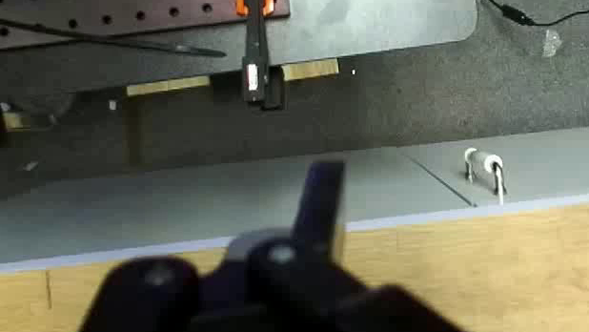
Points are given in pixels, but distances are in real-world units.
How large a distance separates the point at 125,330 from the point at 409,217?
0.414m

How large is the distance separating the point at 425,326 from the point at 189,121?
1.362 metres

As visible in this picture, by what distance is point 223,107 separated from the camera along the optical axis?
1.425 metres

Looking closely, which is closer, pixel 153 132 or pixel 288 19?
pixel 288 19

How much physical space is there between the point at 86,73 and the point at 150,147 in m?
0.837

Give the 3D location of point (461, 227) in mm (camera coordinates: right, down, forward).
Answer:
(120, 44, 493)

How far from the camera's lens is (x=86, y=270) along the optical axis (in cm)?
50.2

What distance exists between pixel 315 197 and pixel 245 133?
4.243 feet

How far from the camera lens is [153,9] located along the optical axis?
584 millimetres

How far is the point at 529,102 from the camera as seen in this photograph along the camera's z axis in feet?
4.594

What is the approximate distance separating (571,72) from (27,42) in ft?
3.692

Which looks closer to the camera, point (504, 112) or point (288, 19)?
point (288, 19)

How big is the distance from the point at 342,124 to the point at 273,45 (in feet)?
2.749

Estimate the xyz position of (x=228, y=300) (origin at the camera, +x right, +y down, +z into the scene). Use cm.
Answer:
(-1.0, 2.2, 11.7)

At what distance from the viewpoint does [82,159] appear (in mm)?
1445

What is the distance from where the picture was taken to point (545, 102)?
139.9cm

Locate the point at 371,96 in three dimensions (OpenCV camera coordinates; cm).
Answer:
(15.7, -14.2, 141.3)

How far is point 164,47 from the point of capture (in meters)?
0.595

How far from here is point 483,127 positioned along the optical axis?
4.621 feet

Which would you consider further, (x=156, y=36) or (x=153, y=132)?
(x=153, y=132)

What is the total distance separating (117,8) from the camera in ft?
1.924
